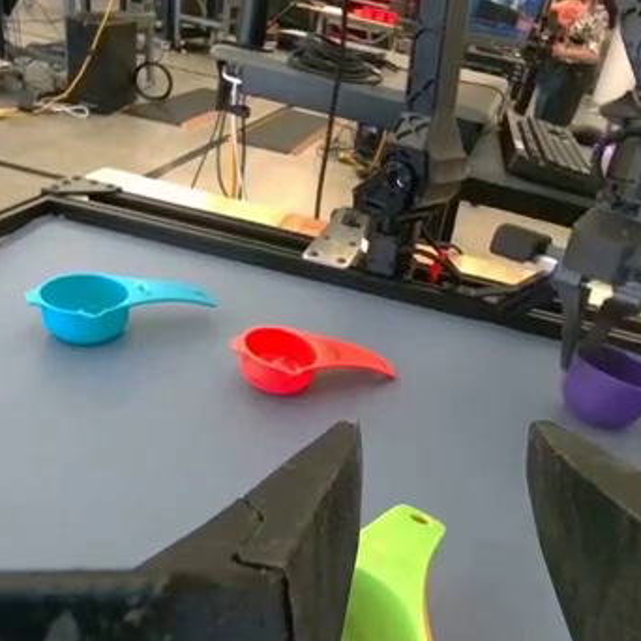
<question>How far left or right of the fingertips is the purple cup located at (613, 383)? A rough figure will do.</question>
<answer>I'd say 16 centimetres right.</answer>
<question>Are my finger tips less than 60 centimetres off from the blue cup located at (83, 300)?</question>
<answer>yes</answer>
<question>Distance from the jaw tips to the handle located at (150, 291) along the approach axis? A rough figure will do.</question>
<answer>I'd say 37 centimetres.</answer>
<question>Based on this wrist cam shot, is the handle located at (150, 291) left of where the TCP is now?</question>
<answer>yes</answer>
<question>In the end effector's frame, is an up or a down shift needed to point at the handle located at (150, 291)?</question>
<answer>In the gripper's frame, the vertical direction toward the handle located at (150, 291) is down.</answer>
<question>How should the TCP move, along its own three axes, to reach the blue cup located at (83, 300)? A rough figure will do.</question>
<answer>You'd move 25 centimetres left, 8 centimetres down and 35 centimetres forward.</answer>
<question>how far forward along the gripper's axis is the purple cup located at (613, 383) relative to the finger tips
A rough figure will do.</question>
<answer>About 33 centimetres, forward only.</answer>
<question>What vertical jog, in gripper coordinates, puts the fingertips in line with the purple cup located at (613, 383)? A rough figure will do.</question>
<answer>It's 13 centimetres down in the gripper's frame.</answer>
